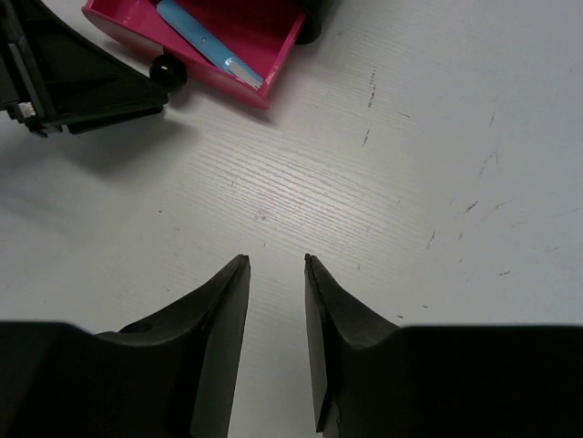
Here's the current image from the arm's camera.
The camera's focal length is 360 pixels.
**Work out how far the drawer at <211, 78> is from the marker at <205, 41>.
Options: 5.7 centimeters | 8.3 centimeters | 3.9 centimeters | 2.6 centimeters**
3.9 centimeters

**Between the surface at <268, 111> and the surface at <354, 161>, how far is it?
Options: 2.3 centimeters | 5.7 centimeters | 3.6 centimeters | 9.0 centimeters**
9.0 centimeters

**Let me know the depth of the knob at <165, 70>.
Options: 46.5 centimeters | 28.7 centimeters | 121.8 centimeters | 75.2 centimeters**
28.7 centimeters

**I'm trying to figure out if the surface at <64, 347> or the surface at <174, 292> is closer to the camera. Which?
Options: the surface at <64, 347> | the surface at <174, 292>**
the surface at <64, 347>

**Can you tell how far the surface at <196, 224> is from the camera?
Options: 31.1 centimeters | 18.7 centimeters**
31.1 centimeters

